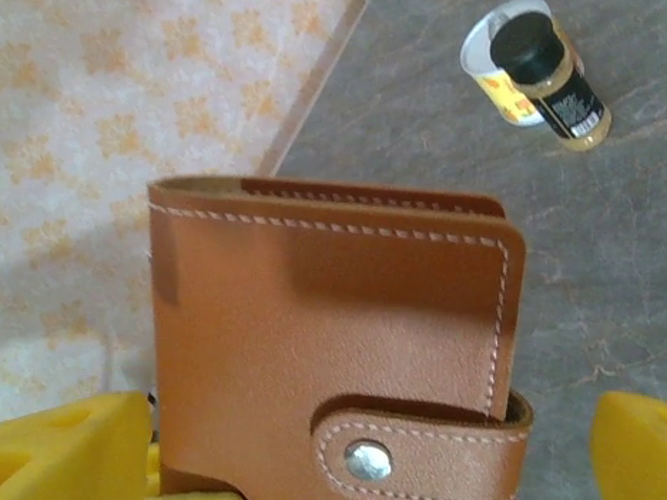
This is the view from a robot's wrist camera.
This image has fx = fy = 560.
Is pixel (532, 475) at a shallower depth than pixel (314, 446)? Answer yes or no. No.
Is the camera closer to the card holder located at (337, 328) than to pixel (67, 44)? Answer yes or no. Yes.
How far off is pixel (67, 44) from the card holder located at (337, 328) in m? 0.618 meters.
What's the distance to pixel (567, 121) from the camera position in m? 0.358 meters.
